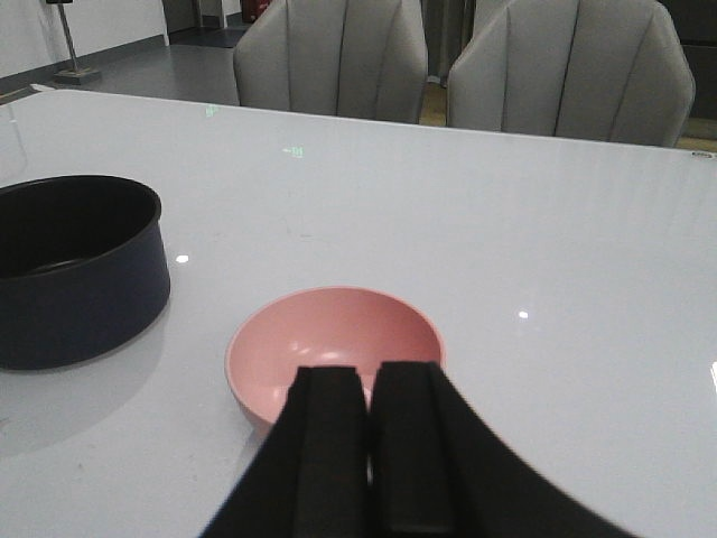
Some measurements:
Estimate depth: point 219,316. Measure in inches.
About 18.4 in

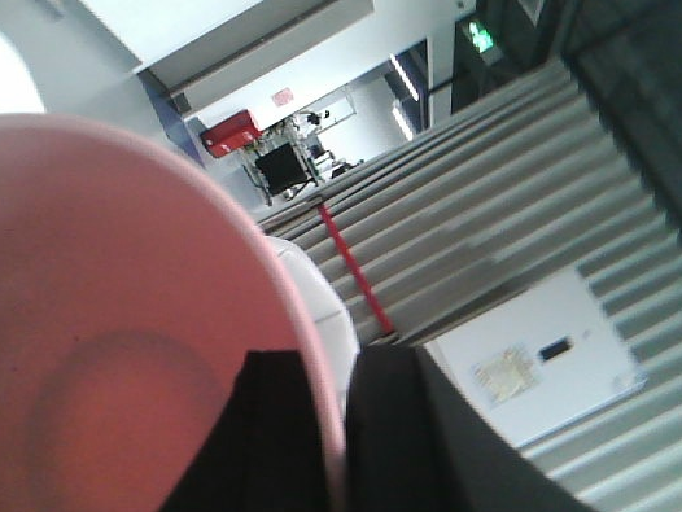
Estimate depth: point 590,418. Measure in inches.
About 109.7 in

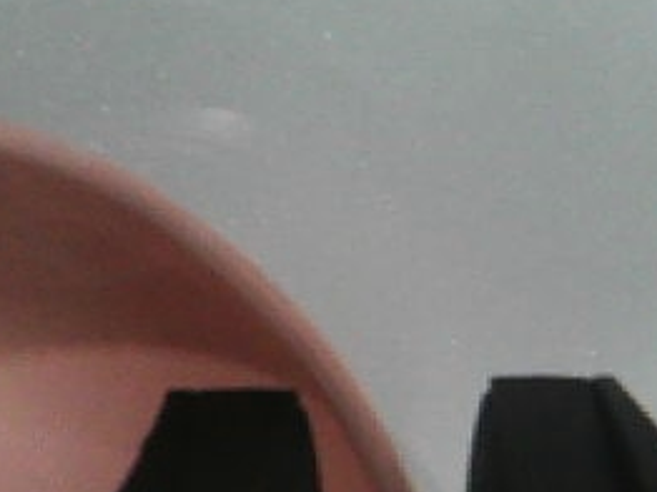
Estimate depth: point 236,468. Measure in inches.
About 3.9 in

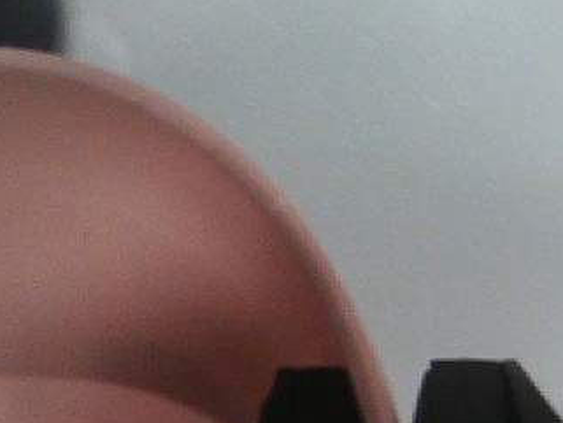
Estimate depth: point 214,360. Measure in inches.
About 6.4 in

